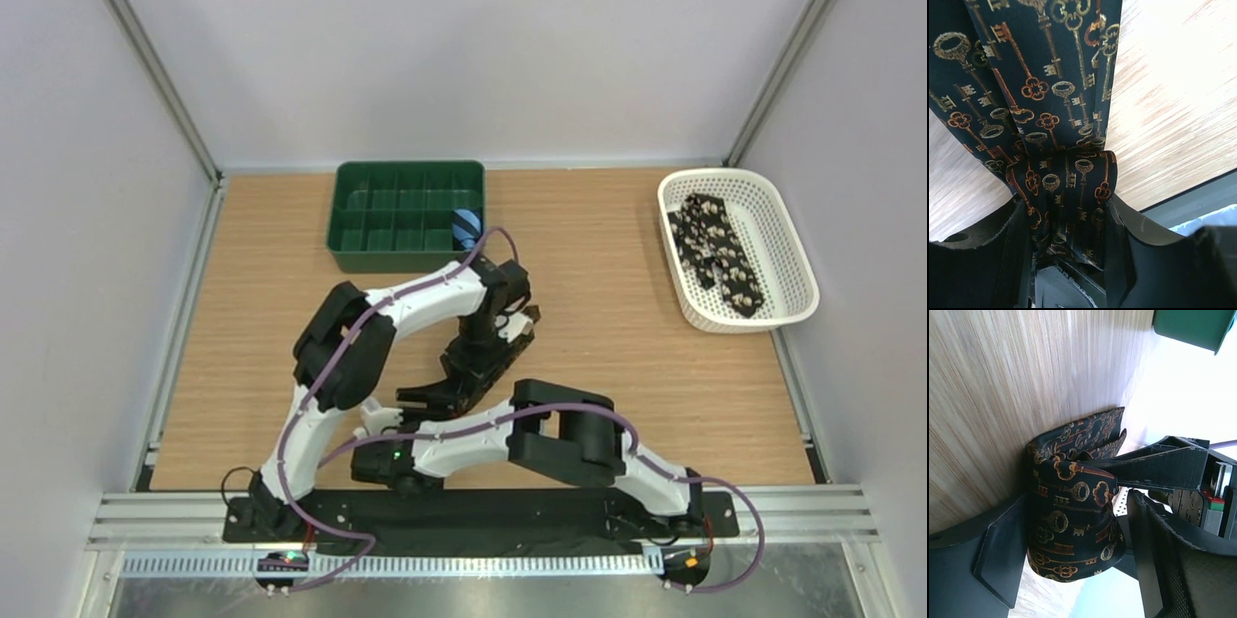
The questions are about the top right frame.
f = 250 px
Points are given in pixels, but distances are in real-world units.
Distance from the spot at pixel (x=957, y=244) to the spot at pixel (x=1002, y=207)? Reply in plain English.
About 59 millimeters, straight-line.
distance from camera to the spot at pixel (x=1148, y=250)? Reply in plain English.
Roughly 48 millimeters from the viewpoint.
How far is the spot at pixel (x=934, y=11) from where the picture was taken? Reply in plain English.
Depth: 62 millimeters.
